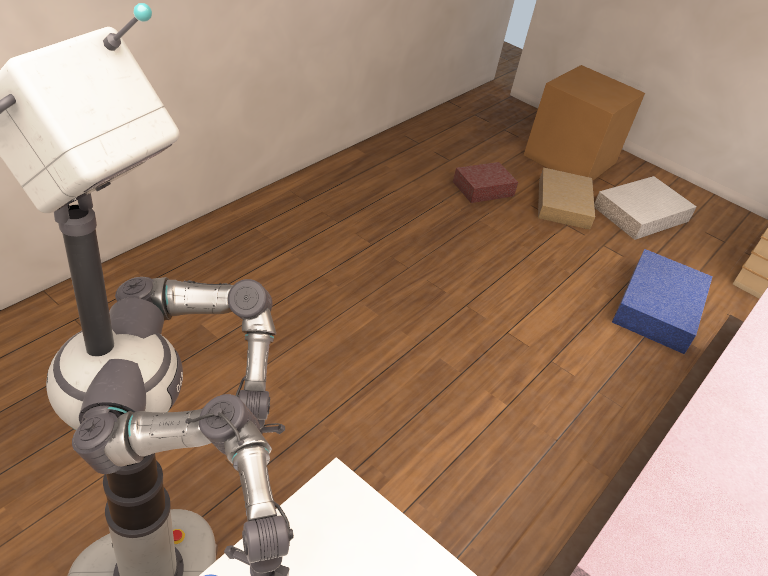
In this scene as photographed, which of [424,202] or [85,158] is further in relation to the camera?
[424,202]

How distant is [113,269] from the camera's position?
10.583 ft

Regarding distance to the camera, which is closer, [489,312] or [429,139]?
[489,312]

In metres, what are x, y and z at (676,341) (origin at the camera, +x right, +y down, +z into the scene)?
(1.377, 0.252, 3.324)

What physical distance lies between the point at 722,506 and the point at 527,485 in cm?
81.1

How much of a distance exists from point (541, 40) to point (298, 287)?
2.69 m

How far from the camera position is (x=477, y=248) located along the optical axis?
12.239 feet

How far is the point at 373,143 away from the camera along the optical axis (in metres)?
4.38

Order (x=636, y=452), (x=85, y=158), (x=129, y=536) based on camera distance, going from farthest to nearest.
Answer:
(x=636, y=452) → (x=129, y=536) → (x=85, y=158)

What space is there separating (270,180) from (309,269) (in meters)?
0.73

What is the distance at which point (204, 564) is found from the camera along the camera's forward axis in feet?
6.61

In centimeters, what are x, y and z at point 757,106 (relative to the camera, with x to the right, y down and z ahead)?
(217.8, -105.8, 411.7)

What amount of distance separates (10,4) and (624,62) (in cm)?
355.6

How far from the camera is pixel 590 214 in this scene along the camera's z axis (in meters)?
3.96

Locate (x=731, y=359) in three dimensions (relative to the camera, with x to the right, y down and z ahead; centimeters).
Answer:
(120.5, 24.8, 244.9)

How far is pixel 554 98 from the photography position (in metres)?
4.21

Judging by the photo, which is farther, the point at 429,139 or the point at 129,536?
the point at 429,139

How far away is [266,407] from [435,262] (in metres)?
2.22

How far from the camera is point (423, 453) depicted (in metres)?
2.71

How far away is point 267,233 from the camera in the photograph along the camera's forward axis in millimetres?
3576

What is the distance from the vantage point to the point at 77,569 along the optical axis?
195.4 cm

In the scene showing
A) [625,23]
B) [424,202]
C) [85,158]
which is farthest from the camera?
[625,23]

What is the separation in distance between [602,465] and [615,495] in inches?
15.45
